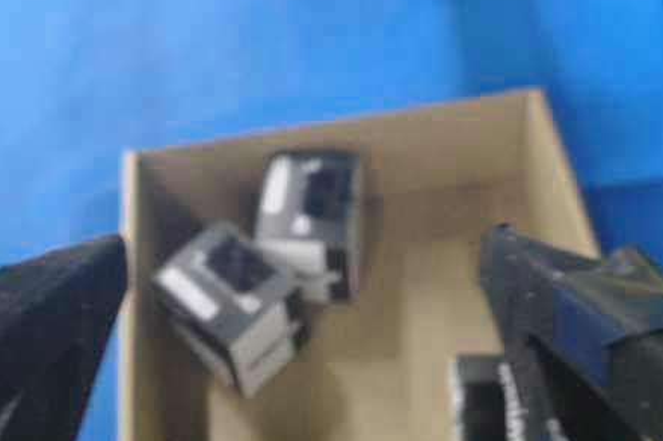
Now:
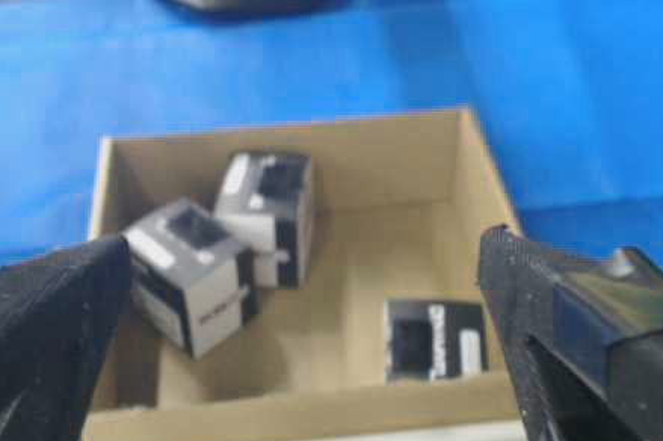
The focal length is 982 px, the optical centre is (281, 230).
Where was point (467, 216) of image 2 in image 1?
[535, 207]
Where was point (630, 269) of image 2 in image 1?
on the gripper
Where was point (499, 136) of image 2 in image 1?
[566, 87]
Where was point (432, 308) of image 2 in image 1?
[504, 367]
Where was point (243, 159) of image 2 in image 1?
[284, 164]
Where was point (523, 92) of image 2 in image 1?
[592, 23]
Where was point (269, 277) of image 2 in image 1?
[320, 295]
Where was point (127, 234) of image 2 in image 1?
[162, 276]
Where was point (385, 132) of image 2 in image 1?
[441, 119]
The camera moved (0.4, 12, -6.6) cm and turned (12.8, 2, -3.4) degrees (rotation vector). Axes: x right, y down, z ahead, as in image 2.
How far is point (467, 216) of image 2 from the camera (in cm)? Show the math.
In image 1: (535, 207)
Lens distortion: small
With the camera's turn undone = (535, 207) rotated by (-12.8, -2, 3.4) degrees = (498, 443)
Disparity in y = 443 - 216 = 227 px
Pixels from centre = 443 - 230 = 213 px
Depth = (focal length · move down - pixels from centre · move ahead) / disparity = (982 · 12 - 213 · (-6.6)) / 227 = (11784 - (-1405.8)) / 227 = 13189.8 / 227 = 58.1 cm
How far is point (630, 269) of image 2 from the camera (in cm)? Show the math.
In image 1: it moves with the camera, so can't triangulate
Depth ≈ 12.1 cm
